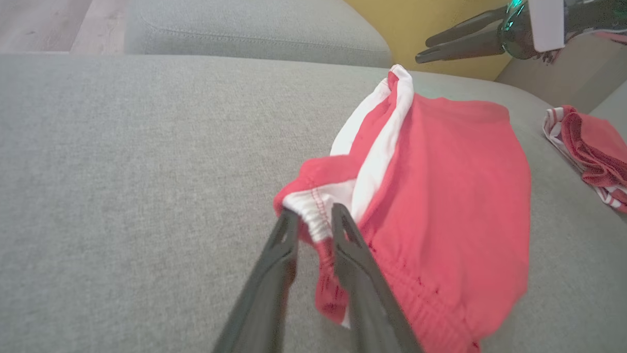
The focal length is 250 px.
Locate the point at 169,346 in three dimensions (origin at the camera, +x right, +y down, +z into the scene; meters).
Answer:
(-0.065, 0.076, 0.107)

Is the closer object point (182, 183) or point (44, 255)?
point (44, 255)

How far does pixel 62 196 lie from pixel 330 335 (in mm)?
169

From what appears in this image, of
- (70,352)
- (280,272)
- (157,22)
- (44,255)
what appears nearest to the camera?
(280,272)

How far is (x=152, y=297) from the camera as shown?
0.117 meters

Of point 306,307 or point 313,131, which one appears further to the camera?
point 313,131

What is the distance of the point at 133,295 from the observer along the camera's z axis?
0.379 feet

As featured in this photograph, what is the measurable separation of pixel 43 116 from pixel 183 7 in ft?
1.153

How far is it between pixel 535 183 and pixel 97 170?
392 mm

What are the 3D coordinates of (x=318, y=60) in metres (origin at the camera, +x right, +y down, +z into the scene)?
(0.009, -0.233, 0.519)

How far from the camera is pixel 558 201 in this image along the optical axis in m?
0.258

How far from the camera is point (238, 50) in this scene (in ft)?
1.473

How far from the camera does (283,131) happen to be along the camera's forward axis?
0.716ft

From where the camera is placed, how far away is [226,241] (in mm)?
144

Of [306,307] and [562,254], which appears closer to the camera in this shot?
[306,307]

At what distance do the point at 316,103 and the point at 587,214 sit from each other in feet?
1.057

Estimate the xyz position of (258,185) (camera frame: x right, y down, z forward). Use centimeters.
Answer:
(-3.8, 0.6, 17.5)

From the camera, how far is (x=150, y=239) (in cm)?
13.5

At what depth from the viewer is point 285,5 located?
52.3 centimetres

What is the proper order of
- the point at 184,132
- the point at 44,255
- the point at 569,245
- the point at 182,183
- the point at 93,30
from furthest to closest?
1. the point at 93,30
2. the point at 569,245
3. the point at 184,132
4. the point at 182,183
5. the point at 44,255

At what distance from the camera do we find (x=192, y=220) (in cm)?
14.7

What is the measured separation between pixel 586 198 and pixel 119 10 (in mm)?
1658

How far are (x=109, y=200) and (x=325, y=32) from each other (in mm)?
510
